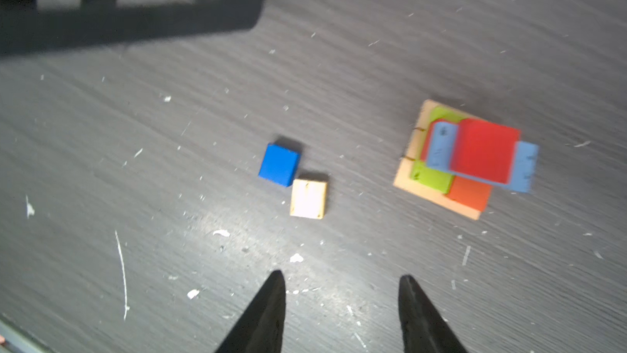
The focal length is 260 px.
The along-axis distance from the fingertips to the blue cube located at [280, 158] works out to 13.6 cm.
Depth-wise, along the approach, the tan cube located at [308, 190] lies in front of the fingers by 12.3 cm.
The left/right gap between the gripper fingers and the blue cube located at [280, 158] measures 5.5 cm to the left.
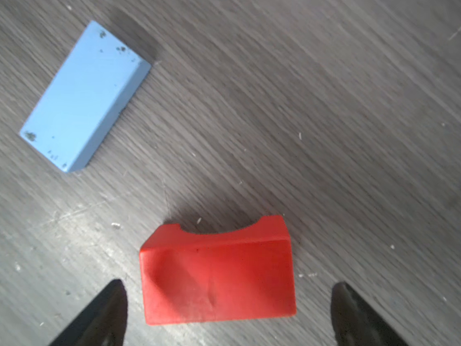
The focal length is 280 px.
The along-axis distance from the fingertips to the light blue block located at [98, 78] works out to 5.9 cm.
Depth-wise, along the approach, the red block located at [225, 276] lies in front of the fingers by 0.8 cm.
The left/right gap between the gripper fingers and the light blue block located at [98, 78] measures 5.7 cm to the left.
